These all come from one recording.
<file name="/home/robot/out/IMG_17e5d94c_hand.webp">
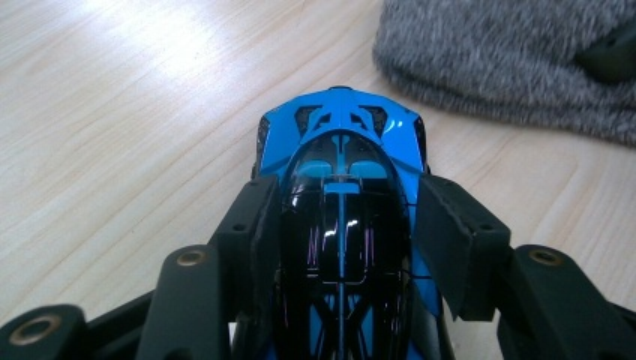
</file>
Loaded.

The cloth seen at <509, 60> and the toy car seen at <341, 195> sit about 10.8 cm from each other.
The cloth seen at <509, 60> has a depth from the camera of 14.1 cm.
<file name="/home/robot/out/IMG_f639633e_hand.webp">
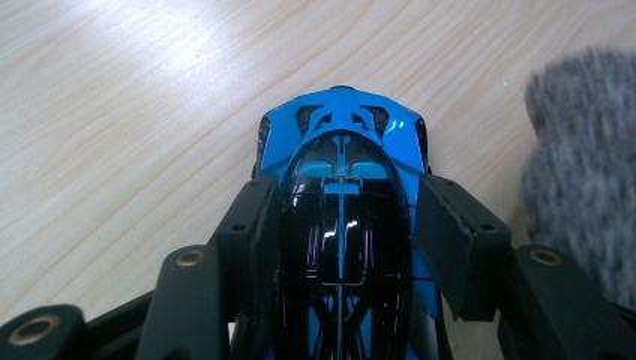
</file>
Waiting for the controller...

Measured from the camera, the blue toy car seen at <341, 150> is 11.0 cm away.
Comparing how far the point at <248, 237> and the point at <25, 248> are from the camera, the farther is the point at <25, 248>.
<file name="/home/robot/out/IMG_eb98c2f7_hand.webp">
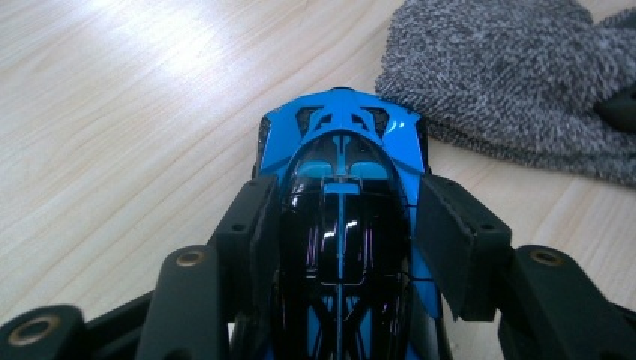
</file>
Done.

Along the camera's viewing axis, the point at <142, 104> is 17.3 cm out.
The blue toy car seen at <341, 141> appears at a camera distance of 11.3 cm.
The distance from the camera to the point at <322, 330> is 7.8 cm.
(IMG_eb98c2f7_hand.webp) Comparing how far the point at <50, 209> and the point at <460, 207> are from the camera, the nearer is the point at <460, 207>.
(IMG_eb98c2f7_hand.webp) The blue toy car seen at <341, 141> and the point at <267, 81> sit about 8.3 cm from each other.
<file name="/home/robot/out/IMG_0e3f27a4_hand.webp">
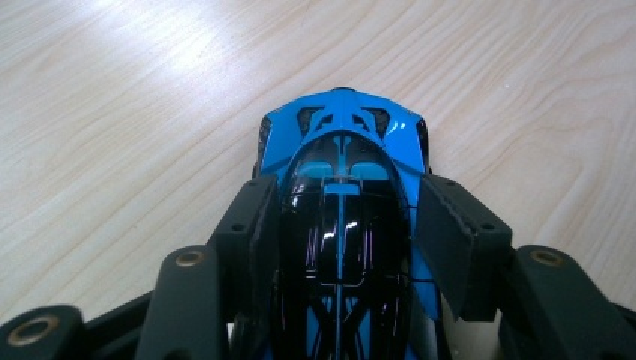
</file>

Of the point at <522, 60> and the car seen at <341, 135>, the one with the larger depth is the point at <522, 60>.
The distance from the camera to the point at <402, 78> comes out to 17.2 cm.
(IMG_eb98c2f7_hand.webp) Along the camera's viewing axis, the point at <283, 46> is 18.8 cm out.
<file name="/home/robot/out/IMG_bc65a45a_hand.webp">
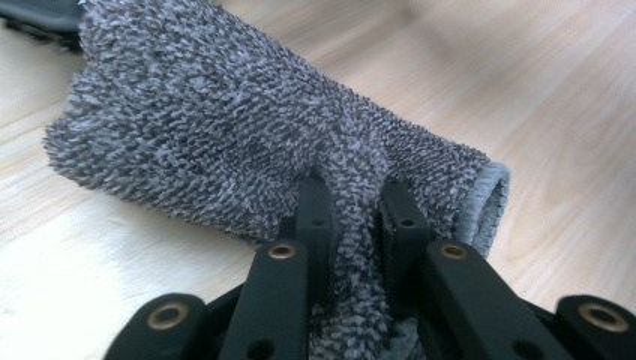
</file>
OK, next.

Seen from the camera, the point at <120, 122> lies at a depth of 7.5 cm.
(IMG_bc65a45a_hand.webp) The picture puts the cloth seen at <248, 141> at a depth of 8.3 cm.
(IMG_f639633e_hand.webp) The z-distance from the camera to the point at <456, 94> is 16.5 cm.
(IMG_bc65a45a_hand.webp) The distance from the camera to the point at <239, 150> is 8.3 cm.
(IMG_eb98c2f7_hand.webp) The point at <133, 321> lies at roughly 6.2 cm from the camera.
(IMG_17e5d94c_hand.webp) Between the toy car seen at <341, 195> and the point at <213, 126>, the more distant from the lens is the point at <213, 126>.
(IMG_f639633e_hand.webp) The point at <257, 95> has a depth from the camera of 17.1 cm.
